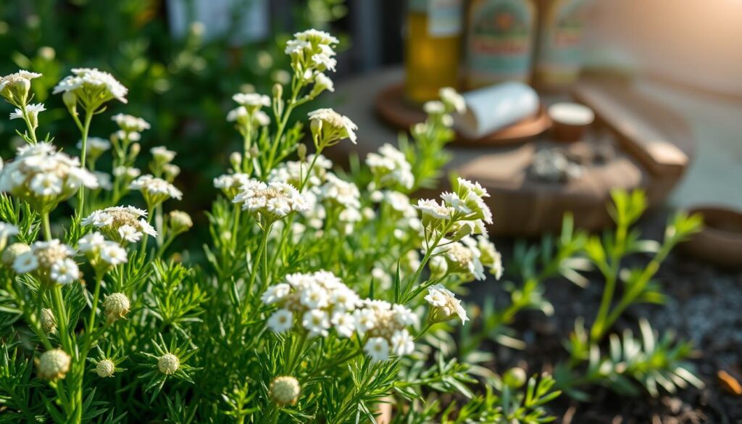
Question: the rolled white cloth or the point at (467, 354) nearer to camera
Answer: point at (467, 354)

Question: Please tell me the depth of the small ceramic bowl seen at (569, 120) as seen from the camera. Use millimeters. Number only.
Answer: 1174

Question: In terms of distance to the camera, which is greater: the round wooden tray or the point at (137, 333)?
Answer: round wooden tray

